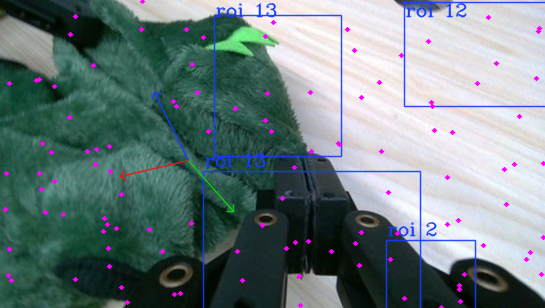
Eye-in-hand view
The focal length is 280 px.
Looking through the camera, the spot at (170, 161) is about 96 mm away.
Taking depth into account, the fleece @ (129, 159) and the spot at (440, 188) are 155 mm apart.
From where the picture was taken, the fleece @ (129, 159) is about 92 mm away.
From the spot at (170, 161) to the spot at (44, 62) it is 210 mm.
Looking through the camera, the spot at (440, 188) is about 154 mm away.
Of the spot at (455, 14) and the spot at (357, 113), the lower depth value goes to the spot at (357, 113).
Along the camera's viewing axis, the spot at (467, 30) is 210 mm out.
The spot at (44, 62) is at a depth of 224 mm.
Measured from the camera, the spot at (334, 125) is 178 mm away.
